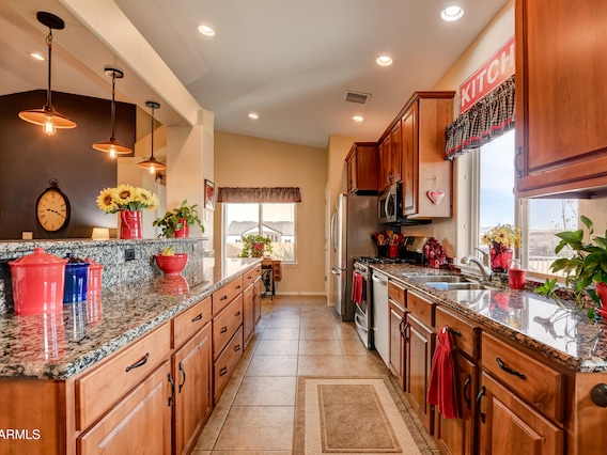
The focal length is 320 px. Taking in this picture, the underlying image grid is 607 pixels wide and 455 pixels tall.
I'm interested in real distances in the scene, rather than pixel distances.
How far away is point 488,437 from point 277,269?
5.10 m

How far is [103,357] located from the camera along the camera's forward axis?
3.04 ft

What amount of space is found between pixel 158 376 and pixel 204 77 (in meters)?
3.47

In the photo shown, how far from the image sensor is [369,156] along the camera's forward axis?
14.8 feet

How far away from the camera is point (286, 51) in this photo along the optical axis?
9.93 ft

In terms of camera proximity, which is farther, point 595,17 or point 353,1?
point 353,1

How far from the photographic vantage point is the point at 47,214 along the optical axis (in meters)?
5.20

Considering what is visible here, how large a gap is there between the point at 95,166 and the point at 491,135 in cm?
572

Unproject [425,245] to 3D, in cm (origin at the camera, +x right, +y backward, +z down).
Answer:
(126, -329, 18)

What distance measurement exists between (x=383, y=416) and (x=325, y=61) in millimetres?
3048

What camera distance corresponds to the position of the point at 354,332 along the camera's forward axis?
3984mm

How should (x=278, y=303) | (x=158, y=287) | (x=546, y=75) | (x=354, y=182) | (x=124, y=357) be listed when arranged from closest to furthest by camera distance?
(x=124, y=357), (x=546, y=75), (x=158, y=287), (x=354, y=182), (x=278, y=303)

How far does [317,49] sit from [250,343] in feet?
10.1

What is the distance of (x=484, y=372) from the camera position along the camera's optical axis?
129 centimetres

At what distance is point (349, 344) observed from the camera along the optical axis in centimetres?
355

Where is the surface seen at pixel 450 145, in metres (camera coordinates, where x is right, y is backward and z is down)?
(1.24, -2.70, -0.69)

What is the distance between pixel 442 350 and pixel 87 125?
20.3ft

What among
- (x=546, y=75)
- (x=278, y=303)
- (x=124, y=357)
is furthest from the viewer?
(x=278, y=303)

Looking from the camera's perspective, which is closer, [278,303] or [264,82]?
[264,82]

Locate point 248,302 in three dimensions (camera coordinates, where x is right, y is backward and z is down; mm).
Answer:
(-578, -3409, 795)

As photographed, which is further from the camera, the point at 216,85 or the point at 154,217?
the point at 154,217

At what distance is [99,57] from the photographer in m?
2.28

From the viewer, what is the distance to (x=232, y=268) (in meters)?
3.04
